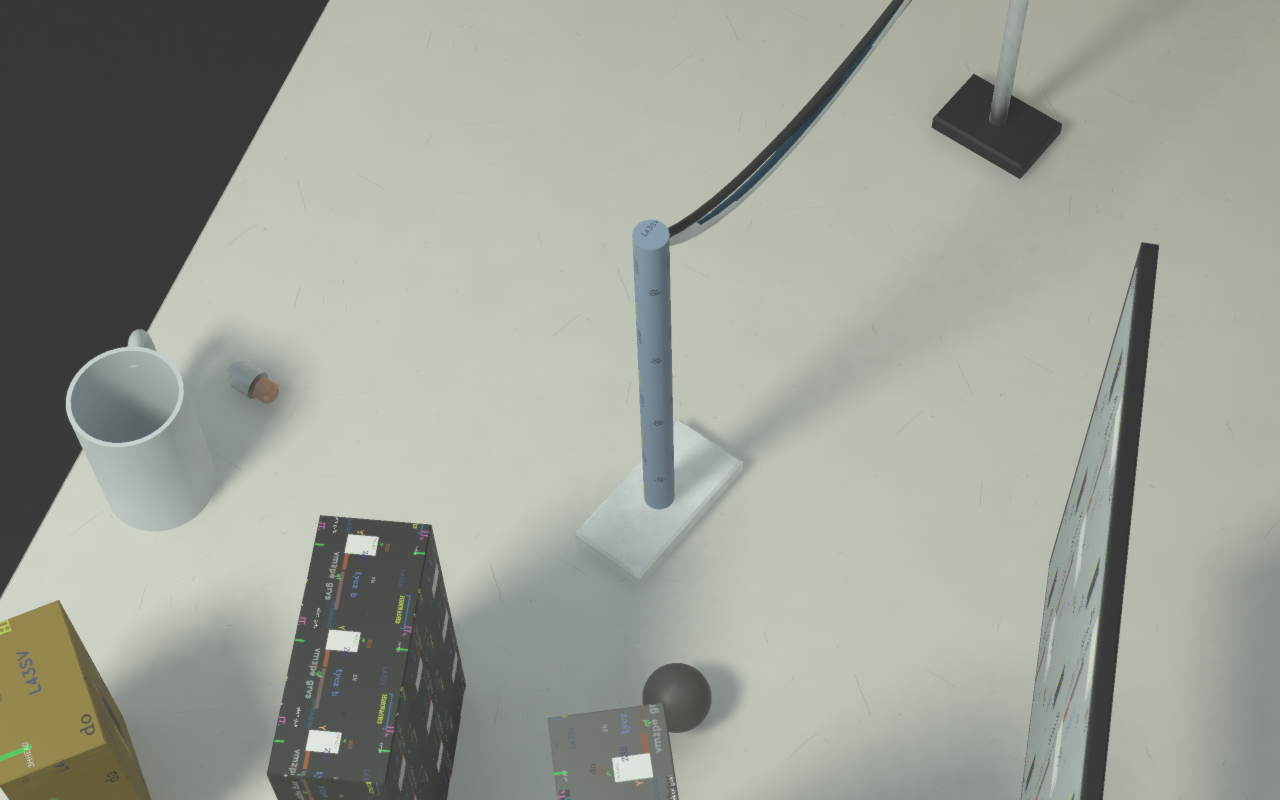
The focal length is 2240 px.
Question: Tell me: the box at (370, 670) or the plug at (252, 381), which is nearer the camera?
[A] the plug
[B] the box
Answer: [B] the box

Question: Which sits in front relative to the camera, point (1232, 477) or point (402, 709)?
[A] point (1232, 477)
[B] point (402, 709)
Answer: [B] point (402, 709)

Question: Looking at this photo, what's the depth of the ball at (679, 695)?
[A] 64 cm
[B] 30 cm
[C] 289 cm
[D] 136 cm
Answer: [D] 136 cm

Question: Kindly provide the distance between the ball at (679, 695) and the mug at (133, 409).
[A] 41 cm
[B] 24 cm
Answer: [A] 41 cm

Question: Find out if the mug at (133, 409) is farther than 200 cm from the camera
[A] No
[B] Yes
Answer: [A] No

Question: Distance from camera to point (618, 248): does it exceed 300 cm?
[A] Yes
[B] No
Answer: [B] No

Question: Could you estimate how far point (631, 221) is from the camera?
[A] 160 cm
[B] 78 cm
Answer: [A] 160 cm

